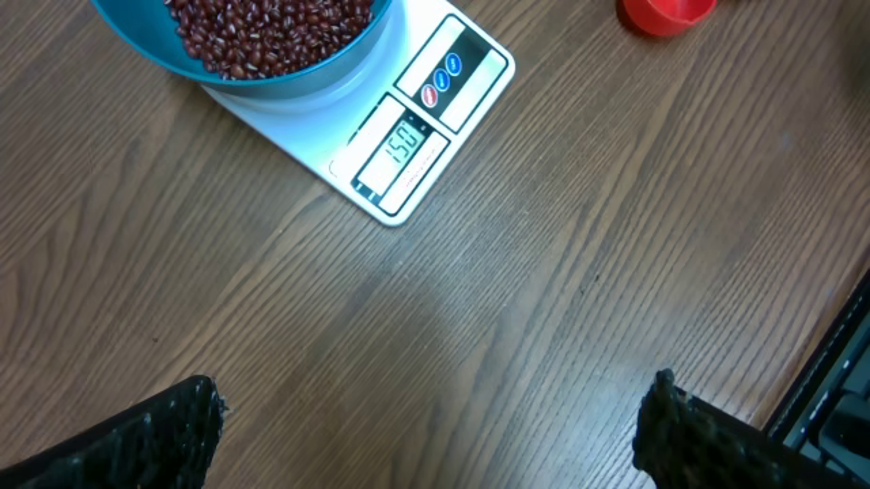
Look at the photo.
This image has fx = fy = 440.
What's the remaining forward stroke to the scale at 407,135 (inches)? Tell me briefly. Estimated 9.2 in.
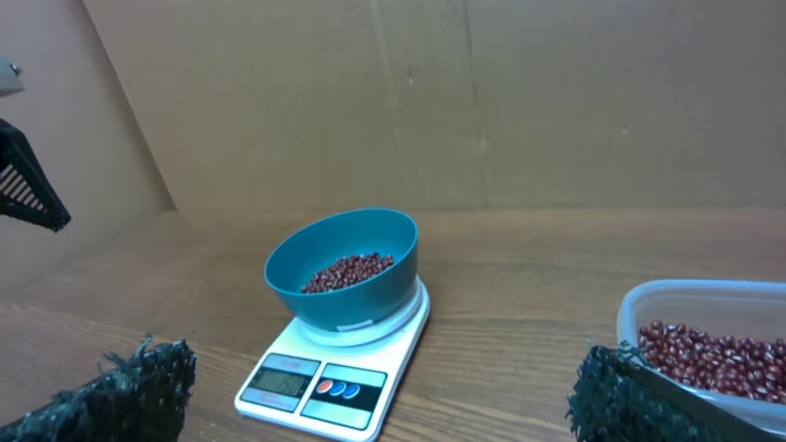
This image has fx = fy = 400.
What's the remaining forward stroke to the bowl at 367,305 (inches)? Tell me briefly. Estimated 9.2 in.
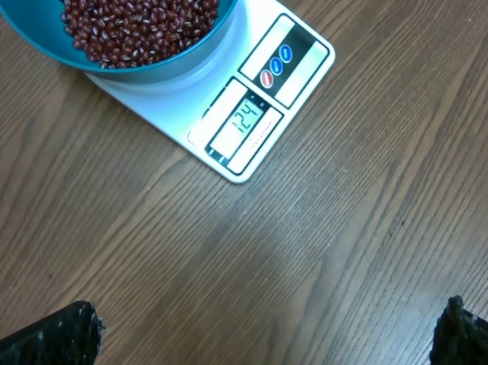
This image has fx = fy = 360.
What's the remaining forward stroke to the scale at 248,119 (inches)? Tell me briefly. Estimated 9.1 in.
